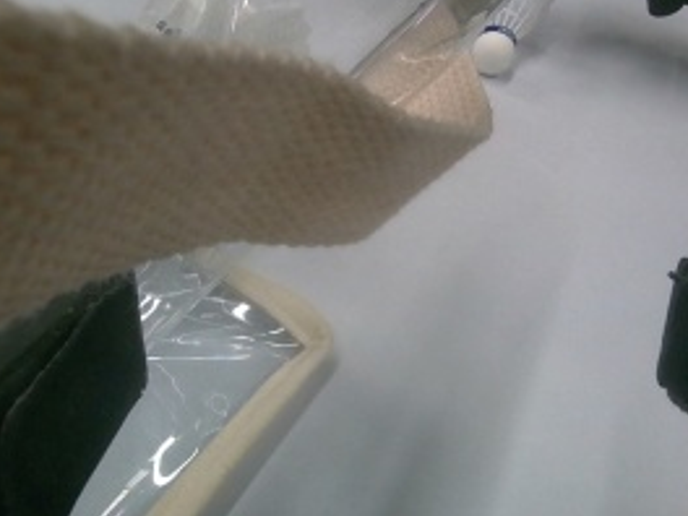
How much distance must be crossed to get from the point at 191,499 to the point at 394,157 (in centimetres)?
10.0

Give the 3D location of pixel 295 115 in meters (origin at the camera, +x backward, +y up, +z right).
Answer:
(-0.063, 0.016, -0.005)

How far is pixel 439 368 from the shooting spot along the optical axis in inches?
7.47

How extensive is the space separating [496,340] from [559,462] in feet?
0.151

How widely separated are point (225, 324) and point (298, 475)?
0.172 ft

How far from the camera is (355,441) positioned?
16.7 cm

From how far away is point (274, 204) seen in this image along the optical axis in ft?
0.243

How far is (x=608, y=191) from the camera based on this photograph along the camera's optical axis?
0.919 feet

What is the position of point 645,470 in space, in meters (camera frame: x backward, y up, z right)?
(-0.174, -0.065, 0.093)

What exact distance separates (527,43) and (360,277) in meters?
0.272

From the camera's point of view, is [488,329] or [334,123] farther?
[488,329]

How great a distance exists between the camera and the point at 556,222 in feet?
0.838

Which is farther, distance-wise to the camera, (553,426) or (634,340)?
(634,340)

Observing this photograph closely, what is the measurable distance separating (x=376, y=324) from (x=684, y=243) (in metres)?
0.160

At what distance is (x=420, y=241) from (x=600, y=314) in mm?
75

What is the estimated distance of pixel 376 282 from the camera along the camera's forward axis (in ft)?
0.699

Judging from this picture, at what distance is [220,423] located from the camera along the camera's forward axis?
0.525 ft

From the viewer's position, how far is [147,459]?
5.93 inches

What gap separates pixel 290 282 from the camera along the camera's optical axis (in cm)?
20.8

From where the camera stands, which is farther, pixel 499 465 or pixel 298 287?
pixel 298 287

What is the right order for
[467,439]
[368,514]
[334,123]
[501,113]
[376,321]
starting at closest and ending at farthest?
[334,123], [368,514], [467,439], [376,321], [501,113]

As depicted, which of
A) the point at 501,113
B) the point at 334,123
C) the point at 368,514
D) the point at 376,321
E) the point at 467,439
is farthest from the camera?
the point at 501,113

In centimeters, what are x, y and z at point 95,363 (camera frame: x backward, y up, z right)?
(-7.5, -1.4, -3.3)
